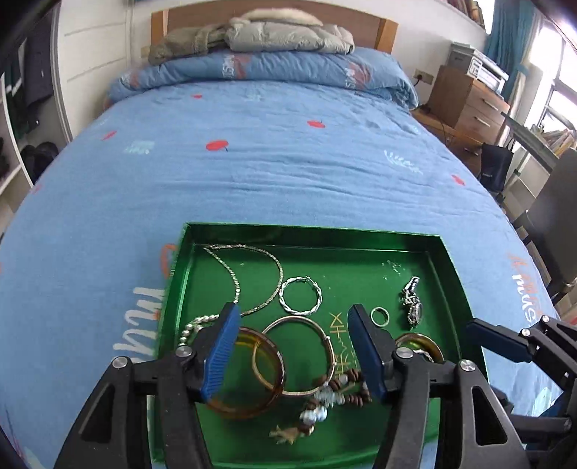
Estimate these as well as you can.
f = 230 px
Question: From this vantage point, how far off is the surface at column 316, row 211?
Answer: 12 in

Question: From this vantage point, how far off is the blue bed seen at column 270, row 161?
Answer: 14 in

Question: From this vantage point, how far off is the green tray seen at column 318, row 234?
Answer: 9 in

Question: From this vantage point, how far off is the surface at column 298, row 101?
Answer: 24 in

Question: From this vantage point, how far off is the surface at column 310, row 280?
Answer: 9 in

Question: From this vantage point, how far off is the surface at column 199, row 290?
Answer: 8 in

